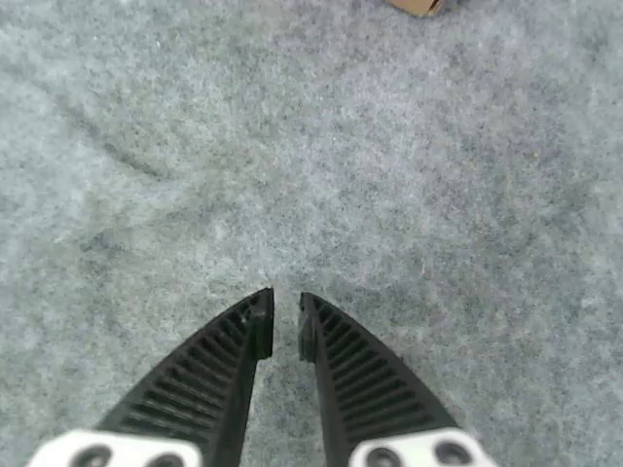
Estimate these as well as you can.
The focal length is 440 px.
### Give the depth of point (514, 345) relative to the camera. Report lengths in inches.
5.8 in, roughly.

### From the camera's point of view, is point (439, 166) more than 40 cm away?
No.

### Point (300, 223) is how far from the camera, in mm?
Looks like 144 mm.

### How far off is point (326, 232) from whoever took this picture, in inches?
It's roughly 5.7 in from the lens.

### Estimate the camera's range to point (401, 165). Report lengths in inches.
Roughly 5.9 in from the viewpoint.

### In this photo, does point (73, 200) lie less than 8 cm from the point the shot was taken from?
No.

